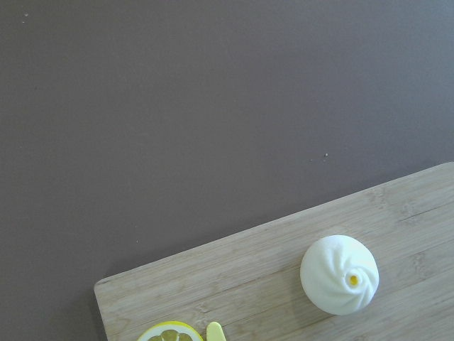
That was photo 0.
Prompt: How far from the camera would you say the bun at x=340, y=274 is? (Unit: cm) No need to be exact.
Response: The camera sees the bun at x=340, y=274 at a depth of 24 centimetres.

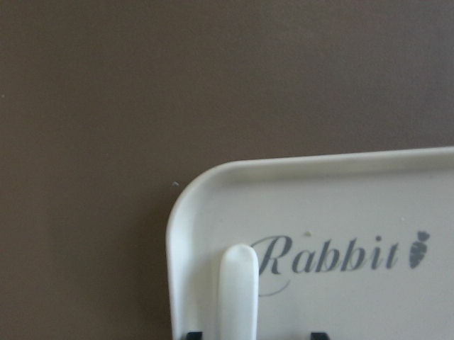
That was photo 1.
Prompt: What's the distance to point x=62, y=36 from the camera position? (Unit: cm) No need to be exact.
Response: The photo places point x=62, y=36 at a depth of 16 centimetres.

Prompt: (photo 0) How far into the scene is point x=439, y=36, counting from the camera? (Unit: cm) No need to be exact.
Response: The range from the camera to point x=439, y=36 is 34 centimetres.

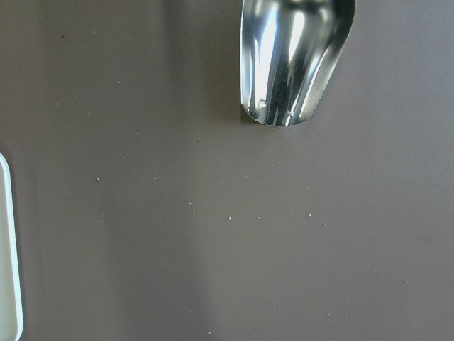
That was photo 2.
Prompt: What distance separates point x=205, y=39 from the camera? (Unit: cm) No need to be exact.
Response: The scene depth at point x=205, y=39 is 32 centimetres.

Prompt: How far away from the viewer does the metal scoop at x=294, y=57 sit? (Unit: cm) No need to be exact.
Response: The distance from the camera to the metal scoop at x=294, y=57 is 30 centimetres.

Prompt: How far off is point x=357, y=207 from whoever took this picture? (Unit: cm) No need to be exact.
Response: Point x=357, y=207 appears at a camera distance of 34 centimetres.

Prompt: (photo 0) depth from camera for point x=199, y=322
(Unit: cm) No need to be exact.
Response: Point x=199, y=322 lies at roughly 26 centimetres from the camera.

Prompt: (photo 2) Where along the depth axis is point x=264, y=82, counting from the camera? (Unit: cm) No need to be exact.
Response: Point x=264, y=82 is at a depth of 31 centimetres.

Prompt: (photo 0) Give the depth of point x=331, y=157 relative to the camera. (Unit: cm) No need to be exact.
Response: The z-distance from the camera to point x=331, y=157 is 31 centimetres.

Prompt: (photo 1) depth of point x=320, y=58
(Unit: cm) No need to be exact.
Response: Point x=320, y=58 is at a depth of 15 centimetres.

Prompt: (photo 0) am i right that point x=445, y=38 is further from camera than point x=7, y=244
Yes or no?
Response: Yes.

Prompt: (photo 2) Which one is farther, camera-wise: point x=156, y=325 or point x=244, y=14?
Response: Seen from the camera, of point x=156, y=325 and point x=244, y=14 the further one is point x=156, y=325.

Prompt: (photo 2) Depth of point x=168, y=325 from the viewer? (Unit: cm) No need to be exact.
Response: The distance between the lens and point x=168, y=325 is 34 centimetres.

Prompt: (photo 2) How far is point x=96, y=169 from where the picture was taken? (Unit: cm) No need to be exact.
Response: The range from the camera to point x=96, y=169 is 33 centimetres.

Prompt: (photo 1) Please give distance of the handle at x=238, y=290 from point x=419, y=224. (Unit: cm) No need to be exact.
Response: The direct distance between the handle at x=238, y=290 and point x=419, y=224 works out to 9 centimetres.

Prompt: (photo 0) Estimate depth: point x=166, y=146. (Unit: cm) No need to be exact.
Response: Looking through the camera, point x=166, y=146 is about 29 centimetres away.

